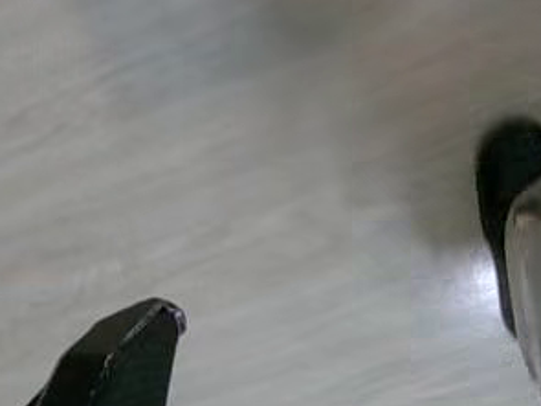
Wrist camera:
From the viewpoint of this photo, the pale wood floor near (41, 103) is 0.671 m away.
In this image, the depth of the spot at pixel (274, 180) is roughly 0.636 m.
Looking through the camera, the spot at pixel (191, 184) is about 0.653 m away.
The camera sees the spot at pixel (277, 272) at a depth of 0.648 m.
